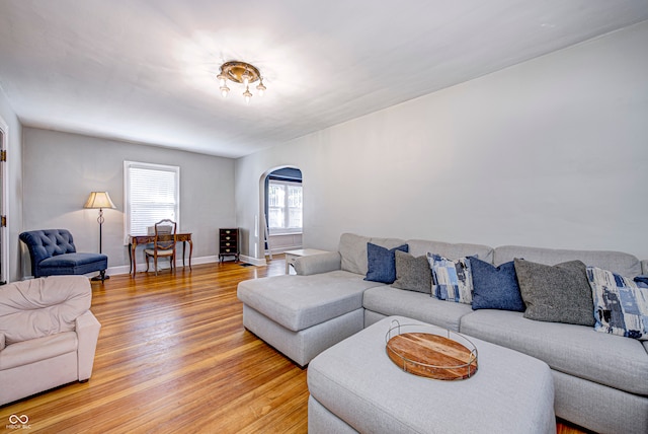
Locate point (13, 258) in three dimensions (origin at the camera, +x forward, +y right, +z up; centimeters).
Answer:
(367, -424, -56)

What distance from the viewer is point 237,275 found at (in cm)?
518

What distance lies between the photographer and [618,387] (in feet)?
4.57

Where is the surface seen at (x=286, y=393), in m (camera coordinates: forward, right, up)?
(1.82, -0.26, -1.20)

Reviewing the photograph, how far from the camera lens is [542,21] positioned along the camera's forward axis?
194 centimetres

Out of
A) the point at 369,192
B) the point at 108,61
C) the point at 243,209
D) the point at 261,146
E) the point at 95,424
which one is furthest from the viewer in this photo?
the point at 243,209

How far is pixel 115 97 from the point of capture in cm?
321

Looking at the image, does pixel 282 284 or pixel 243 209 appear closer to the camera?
pixel 282 284

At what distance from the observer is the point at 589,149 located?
2.17m

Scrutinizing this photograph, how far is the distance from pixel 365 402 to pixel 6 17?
131 inches

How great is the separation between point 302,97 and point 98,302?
3752 mm

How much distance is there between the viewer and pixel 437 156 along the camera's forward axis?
9.98 ft

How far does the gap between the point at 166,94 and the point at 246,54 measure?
4.55 feet

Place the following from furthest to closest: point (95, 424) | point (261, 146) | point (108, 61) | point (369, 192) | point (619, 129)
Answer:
point (261, 146)
point (369, 192)
point (108, 61)
point (619, 129)
point (95, 424)

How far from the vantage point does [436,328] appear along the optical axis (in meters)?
1.75

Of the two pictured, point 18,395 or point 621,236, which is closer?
point 18,395

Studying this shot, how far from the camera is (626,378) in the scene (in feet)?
4.44

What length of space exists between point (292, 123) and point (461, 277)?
10.3 feet

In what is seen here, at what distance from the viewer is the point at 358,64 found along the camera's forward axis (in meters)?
2.49

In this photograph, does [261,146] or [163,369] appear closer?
[163,369]

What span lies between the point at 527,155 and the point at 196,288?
460cm

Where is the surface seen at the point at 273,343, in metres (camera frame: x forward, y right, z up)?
(2.34, -0.44, -1.10)

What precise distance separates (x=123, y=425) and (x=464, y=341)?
201 cm
